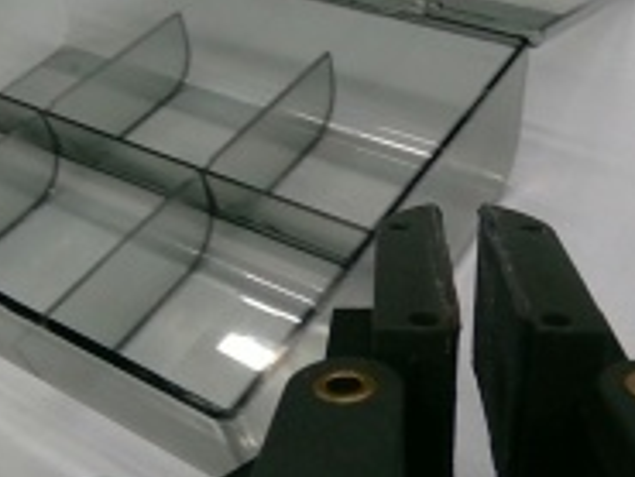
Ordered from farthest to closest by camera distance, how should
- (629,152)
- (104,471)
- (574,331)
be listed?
(629,152) → (104,471) → (574,331)

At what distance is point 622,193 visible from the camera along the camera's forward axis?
201 mm

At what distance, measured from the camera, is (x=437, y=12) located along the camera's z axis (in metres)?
0.194

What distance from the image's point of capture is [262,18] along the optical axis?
23.0cm

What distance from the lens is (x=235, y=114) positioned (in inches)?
9.86

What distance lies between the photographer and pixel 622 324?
171mm

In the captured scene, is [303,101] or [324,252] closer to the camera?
[324,252]

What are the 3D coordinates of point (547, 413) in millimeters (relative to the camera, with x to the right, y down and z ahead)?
(22, 17, 69)

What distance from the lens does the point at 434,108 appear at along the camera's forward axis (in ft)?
0.713

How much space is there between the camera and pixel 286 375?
0.385 ft

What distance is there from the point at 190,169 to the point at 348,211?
4.5 centimetres

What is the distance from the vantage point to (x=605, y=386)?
0.062 meters

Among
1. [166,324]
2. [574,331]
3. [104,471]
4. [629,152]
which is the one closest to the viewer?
[574,331]

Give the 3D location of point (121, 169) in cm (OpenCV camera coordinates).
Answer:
(-5.4, -1.9, 21.5)

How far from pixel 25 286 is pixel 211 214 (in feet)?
0.170

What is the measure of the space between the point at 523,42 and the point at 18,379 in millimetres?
146

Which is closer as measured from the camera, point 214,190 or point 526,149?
point 214,190

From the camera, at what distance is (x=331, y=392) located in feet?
0.218

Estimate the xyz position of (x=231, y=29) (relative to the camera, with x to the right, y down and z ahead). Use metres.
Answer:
(-0.026, -0.066, 0.240)

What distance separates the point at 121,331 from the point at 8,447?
0.035 meters

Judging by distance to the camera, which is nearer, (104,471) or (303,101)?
(104,471)

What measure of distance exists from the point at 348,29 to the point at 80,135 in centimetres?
8.0

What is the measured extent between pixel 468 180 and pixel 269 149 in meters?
0.064
